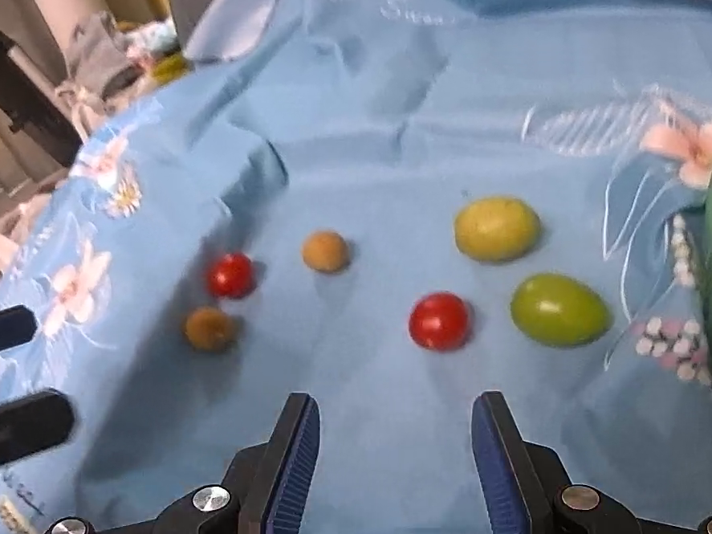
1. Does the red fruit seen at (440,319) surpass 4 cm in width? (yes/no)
No
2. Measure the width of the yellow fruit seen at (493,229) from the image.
4.6 cm
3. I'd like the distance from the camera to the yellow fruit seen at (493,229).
25.2 cm
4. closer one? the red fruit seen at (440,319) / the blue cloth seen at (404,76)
The red fruit
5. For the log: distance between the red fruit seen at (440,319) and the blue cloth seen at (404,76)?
24.0 cm
